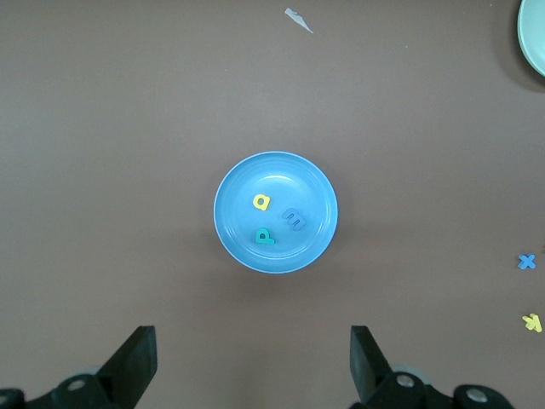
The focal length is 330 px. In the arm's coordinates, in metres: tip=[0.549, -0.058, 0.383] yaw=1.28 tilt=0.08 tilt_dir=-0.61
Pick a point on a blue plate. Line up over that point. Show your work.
Blue plate: pixel (275, 204)
Where the gripper would land: (275, 206)
Gap right in the picture ~ 0.000 m
Gap up in the picture ~ 0.004 m
Picture right, in the arm's axes = (cos(yaw), sin(yaw)) = (cos(1.28), sin(1.28)) = (0.287, 0.958)
Picture up, in the arm's axes = (-sin(yaw), cos(yaw)) = (-0.958, 0.287)
Move = gap right * picture right + gap up * picture up = 0.000 * (0.287, 0.958) + 0.004 * (-0.958, 0.287) = (-0.004, 0.001) m
New position = tip + move = (0.549, -0.058) + (-0.004, 0.001) = (0.545, -0.057) m
Distance to move = sqrt((-0.004)**2 + 0.001**2) = 0.004 m
Lined up already (within 0.02 m)? 0.004 < 0.02, so yes
